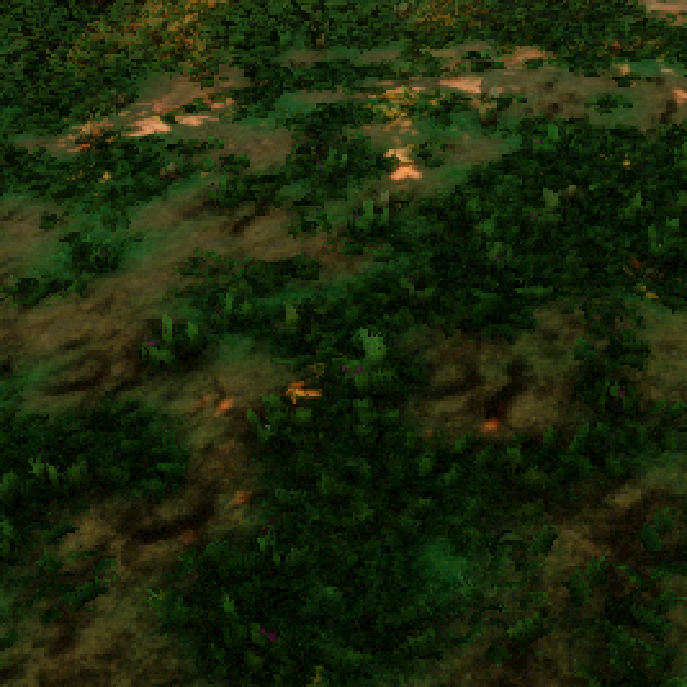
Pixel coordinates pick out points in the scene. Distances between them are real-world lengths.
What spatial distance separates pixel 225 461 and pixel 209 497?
497mm

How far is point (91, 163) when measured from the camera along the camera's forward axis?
15933 mm

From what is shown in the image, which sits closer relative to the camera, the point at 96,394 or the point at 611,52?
the point at 96,394

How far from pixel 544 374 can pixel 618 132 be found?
710cm

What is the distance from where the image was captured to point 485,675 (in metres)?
5.46

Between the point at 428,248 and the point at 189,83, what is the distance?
10766mm

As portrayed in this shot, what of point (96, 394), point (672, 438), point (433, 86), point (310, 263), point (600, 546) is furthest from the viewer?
point (433, 86)

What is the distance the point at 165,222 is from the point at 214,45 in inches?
389

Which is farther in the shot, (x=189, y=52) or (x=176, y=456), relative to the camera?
(x=189, y=52)

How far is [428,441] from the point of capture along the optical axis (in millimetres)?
7758

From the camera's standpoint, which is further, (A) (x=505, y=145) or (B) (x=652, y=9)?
(B) (x=652, y=9)

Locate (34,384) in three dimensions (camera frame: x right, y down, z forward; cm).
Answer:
(-340, 50, 989)

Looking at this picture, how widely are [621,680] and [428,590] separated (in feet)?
5.35

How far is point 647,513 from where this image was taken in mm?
6456

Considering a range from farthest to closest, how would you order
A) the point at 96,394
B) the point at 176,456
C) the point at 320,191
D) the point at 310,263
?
the point at 320,191, the point at 310,263, the point at 96,394, the point at 176,456

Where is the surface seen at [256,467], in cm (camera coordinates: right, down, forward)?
(-77, 118, 788)

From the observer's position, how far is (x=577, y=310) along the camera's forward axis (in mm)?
9330

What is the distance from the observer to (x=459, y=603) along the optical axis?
238 inches

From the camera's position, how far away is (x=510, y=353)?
879cm

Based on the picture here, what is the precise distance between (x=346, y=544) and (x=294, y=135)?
402 inches

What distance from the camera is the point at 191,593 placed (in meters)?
6.60

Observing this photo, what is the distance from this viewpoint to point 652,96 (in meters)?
15.1

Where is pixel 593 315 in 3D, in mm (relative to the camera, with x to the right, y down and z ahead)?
(2871, -312, 9104)
